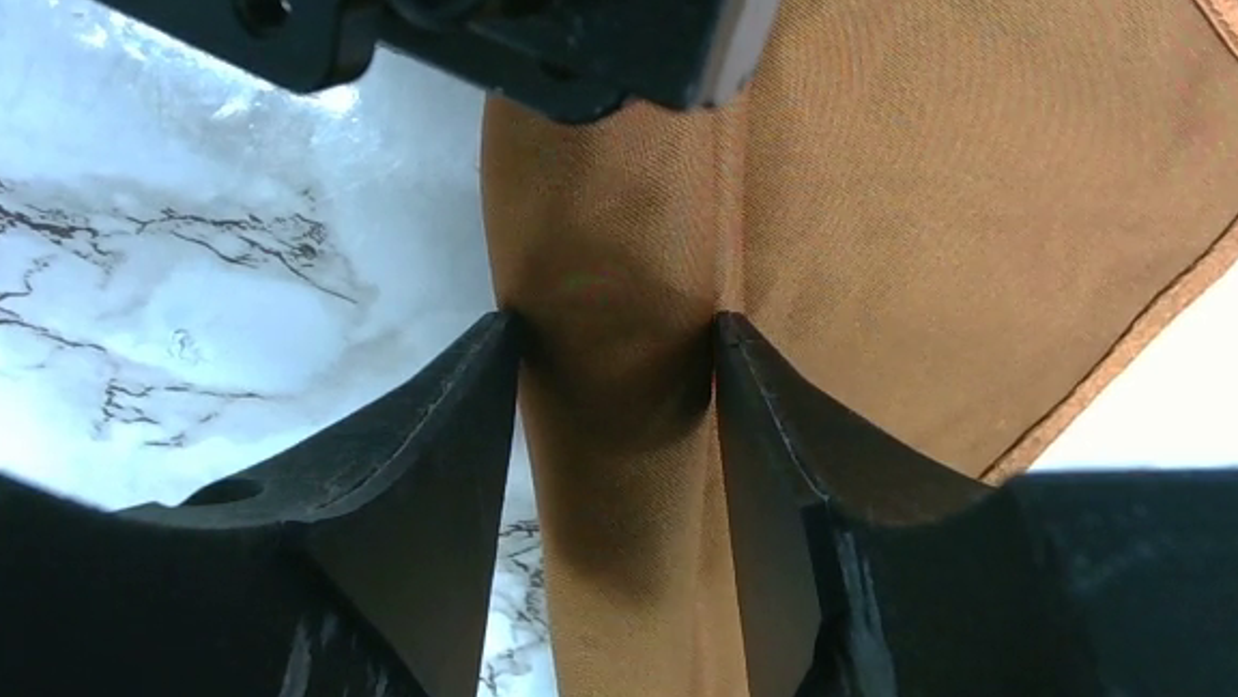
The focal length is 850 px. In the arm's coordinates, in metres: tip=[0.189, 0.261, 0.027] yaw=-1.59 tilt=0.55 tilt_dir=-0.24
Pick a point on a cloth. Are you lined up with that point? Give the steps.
Cloth: pixel (1037, 100)
Going straight down, the gripper lands at: (614, 335)
Gap right in the image ≈ 0.083 m
Gap up in the image ≈ 0.037 m
Image right, in the arm's axes = (cos(yaw), sin(yaw)) = (cos(-1.59), sin(-1.59)) = (-0.019, -1.000)
Image up, in the arm's axes = (-sin(yaw), cos(yaw)) = (1.000, -0.019)
Move = gap right · image right + gap up · image up = 0.083 · (-0.019, -1.000) + 0.037 · (1.000, -0.019) = (0.035, -0.084) m
Goal = tip + move = (0.189, 0.261) + (0.035, -0.084) = (0.224, 0.177) m
Length of the move = √(0.035² + (-0.084)²) = 0.091 m
Lined up (within 0.02 m)? 0.091 ≥ 0.02, so no
